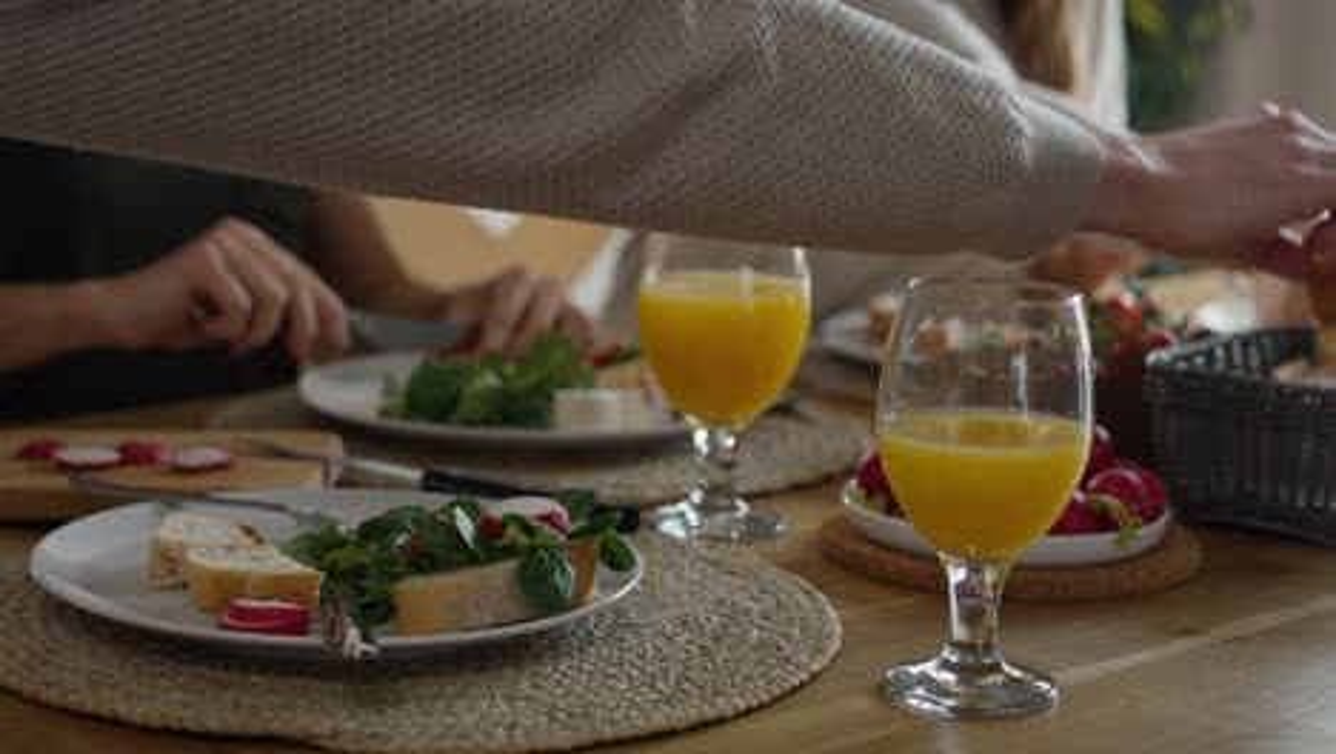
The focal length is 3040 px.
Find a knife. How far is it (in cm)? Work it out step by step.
Pixel: (438, 478)
Opposite edges: (238, 438), (638, 515)
Span in the image = sqrt((638 - 238)^2 + (515 - 438)^2) = 407 px
Physical span ≈ 19.9 cm
Distance = focal length * physical span / span in the image = 3040 * 19.9 / 407 = 148.6 cm
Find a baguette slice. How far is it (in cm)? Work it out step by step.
Pixel: (478, 595)
Opposite edges: (395, 615), (598, 566)
Span in the image = sqrt((598 - 395)^2 + (615 - 566)^2) = 209 px
Physical span ≈ 8.3 cm
Distance = focal length * physical span / span in the image = 3040 * 8.3 / 209 = 120.7 cm
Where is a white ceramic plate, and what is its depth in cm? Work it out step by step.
Pixel: (124, 552)
Opposite edges: (32, 564), (626, 592)
Span in the image = sqrt((626 - 32)^2 + (592 - 564)^2) = 595 px
Physical span ≈ 25.8 cm
Distance = focal length * physical span / span in the image = 3040 * 25.8 / 595 = 131.8 cm
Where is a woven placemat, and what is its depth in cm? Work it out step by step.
Pixel: (603, 469)
Opposite edges: (209, 424), (849, 464)
Span in the image = sqrt((849 - 209)^2 + (464 - 424)^2) = 641 px
Physical span ≈ 34.9 cm
Distance = focal length * physical span / span in the image = 3040 * 34.9 / 641 = 165.5 cm
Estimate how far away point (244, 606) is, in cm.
121.1
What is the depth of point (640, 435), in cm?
165.8
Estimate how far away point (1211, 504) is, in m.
1.508
